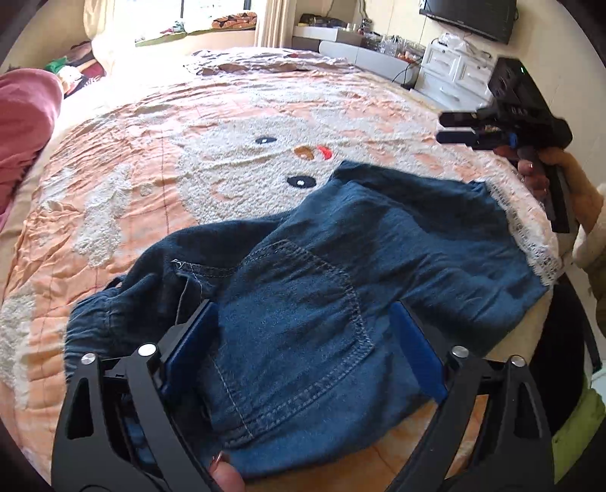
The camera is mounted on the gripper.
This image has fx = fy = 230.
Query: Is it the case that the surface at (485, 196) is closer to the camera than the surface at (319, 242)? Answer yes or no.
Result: no
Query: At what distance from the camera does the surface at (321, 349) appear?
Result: roughly 11.9 cm
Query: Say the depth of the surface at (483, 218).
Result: roughly 21.8 cm
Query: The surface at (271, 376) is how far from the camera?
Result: roughly 10.6 cm
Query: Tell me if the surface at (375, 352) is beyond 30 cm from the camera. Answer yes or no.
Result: no
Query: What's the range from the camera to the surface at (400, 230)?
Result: roughly 17.0 cm
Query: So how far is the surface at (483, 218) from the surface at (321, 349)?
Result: roughly 24.7 cm
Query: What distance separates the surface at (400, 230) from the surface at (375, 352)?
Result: roughly 9.5 cm
